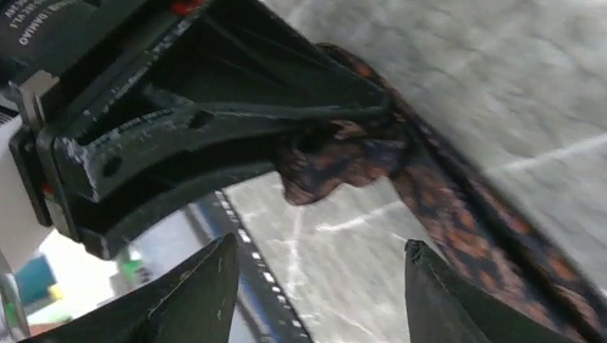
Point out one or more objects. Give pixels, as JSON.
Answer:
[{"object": "tie", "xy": [473, 236]}]

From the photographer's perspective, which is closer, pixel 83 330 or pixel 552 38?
pixel 83 330

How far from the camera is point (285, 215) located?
1.179 ft

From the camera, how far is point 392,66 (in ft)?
0.706

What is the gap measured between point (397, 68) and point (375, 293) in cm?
13.3

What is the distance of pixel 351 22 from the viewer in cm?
22.9

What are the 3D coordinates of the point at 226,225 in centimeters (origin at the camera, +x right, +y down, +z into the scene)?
(-6.7, 4.8, 47.4)

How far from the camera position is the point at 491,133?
18.3 centimetres

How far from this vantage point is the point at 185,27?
0.193 m

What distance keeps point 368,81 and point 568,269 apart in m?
0.105

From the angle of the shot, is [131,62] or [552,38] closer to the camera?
[552,38]

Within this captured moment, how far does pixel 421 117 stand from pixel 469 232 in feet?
0.162

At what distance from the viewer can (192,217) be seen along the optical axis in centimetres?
55.4

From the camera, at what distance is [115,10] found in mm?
187

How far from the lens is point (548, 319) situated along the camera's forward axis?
0.174 m

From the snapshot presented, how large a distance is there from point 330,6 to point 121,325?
18.6 cm

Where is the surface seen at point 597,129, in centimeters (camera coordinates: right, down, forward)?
(8.5, -1.2, 14.8)
